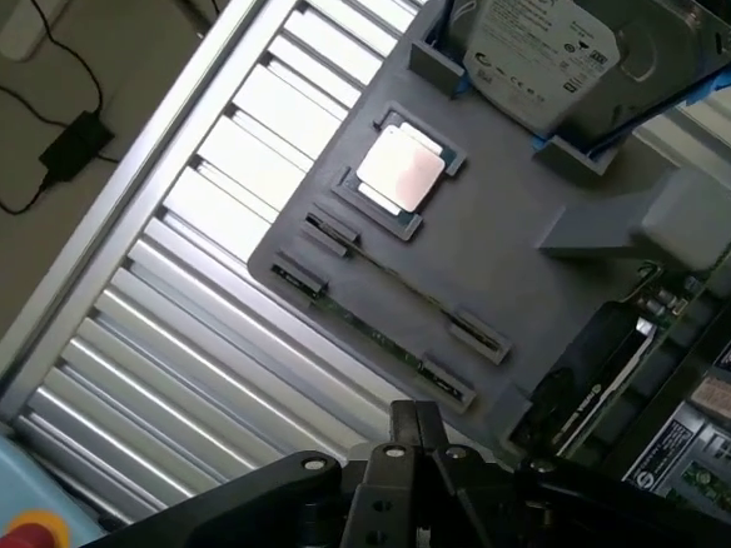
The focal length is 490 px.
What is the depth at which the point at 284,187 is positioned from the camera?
31.7cm

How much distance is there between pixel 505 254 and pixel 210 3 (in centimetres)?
47.7

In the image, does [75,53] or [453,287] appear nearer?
[453,287]

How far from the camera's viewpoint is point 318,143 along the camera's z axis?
315 mm

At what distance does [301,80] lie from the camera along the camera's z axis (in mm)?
317

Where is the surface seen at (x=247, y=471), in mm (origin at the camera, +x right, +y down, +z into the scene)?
(-78, 130, 324)

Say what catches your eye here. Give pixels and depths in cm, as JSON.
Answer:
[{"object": "gray fixture tray", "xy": [501, 258], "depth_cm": 30.4}, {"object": "ram", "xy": [373, 330], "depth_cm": 31.0}]

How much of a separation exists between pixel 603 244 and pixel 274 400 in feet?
0.719

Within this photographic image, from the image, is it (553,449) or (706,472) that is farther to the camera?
(706,472)

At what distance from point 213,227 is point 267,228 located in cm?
3.6

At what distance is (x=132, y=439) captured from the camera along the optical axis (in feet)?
1.077

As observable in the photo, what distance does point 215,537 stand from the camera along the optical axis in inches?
3.30

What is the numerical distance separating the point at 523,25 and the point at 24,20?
1.441 meters

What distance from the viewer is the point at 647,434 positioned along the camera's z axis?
294 mm

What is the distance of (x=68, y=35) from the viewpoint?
47.84 inches

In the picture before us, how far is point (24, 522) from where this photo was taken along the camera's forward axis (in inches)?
11.27

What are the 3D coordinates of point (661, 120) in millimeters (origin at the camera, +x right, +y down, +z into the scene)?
(187, -97, 305)

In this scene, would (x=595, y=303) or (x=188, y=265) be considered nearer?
(x=595, y=303)
